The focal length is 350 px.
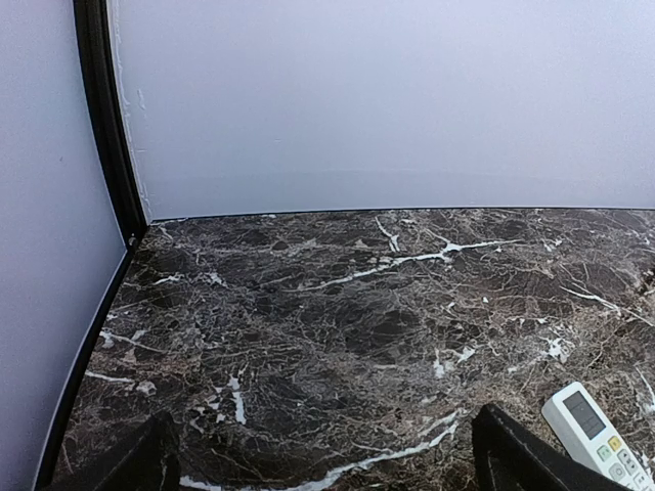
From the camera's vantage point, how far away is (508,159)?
1.450ft

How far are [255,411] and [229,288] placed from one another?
12.9cm

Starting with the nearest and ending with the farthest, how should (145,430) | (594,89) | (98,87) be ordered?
(145,430)
(98,87)
(594,89)

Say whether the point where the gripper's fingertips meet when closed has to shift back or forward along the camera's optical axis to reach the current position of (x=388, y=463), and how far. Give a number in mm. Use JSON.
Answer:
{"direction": "forward", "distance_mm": 92}

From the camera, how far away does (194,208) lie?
445 millimetres

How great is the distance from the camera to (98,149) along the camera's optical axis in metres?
0.354

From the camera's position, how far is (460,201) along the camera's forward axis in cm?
47.3

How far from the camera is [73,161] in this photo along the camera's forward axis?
0.301 m

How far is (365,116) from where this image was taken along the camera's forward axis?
39.5 centimetres

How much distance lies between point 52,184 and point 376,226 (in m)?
0.349

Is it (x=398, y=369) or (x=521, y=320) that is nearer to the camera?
(x=398, y=369)

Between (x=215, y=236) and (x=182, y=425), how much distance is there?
0.740ft

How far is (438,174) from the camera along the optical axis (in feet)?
1.466

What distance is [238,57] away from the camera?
0.342 m

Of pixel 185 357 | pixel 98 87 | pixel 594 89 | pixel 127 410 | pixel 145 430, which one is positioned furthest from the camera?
pixel 594 89

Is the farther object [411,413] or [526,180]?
[526,180]

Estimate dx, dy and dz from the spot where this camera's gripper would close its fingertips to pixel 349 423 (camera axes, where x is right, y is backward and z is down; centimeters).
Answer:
(1.8, -11.7, 6.1)

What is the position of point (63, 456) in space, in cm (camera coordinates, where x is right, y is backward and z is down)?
(-17.5, -16.6, 14.4)

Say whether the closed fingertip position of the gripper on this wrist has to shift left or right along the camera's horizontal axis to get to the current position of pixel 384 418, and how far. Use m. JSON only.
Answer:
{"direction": "right", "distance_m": 0.041}

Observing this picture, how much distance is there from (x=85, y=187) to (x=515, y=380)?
45.5cm

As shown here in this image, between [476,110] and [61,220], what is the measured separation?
492mm

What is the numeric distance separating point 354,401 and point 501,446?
16.1 centimetres

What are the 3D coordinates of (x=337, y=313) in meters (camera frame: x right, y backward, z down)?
(0.015, -0.293, 0.056)

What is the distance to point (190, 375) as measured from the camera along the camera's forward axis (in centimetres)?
23.6

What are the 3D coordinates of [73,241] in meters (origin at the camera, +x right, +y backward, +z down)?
(-0.251, -0.299, -0.005)

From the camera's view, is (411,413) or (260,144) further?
(260,144)

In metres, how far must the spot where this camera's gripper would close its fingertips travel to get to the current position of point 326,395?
0.143
